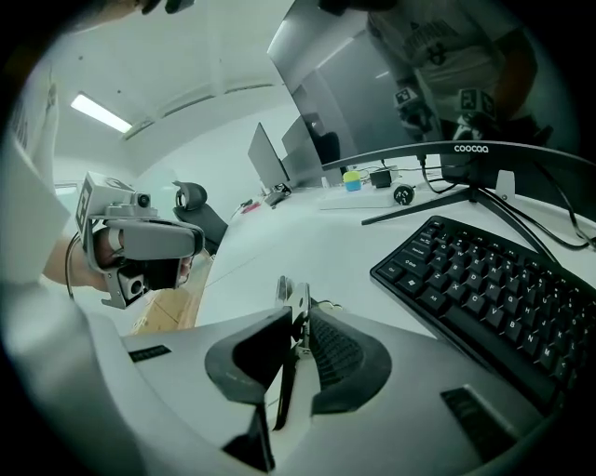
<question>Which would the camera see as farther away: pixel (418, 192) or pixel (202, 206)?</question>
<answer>pixel (202, 206)</answer>
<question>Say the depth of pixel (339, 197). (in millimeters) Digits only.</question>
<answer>351</answer>
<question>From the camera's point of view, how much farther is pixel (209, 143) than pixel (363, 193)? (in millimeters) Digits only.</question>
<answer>2038</answer>
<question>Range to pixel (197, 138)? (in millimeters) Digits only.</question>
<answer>2215</answer>
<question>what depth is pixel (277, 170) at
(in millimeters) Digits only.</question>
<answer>808</answer>
